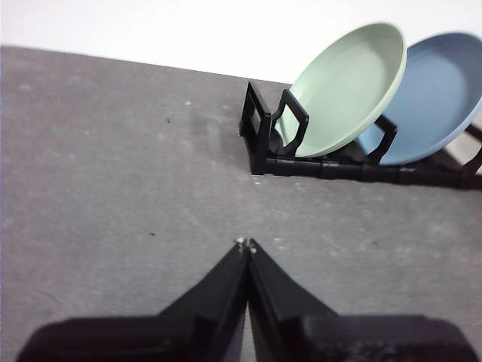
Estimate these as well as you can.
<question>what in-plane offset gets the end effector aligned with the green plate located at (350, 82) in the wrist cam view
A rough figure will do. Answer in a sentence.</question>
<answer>For a straight-on approach to the green plate located at (350, 82), shift the end effector 142 mm right and 34 mm up.</answer>
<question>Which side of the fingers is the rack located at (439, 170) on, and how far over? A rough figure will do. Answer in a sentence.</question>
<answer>The sideways correction needed to align the end effector with the rack located at (439, 170) is 270 mm right.</answer>
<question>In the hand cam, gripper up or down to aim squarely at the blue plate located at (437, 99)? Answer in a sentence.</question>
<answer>For the fingers to point right at the blue plate located at (437, 99), the wrist-cam view says move up.</answer>
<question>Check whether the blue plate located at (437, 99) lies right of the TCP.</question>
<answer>Yes</answer>
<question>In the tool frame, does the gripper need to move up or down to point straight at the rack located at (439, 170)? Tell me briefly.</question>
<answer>The gripper should go down.</answer>
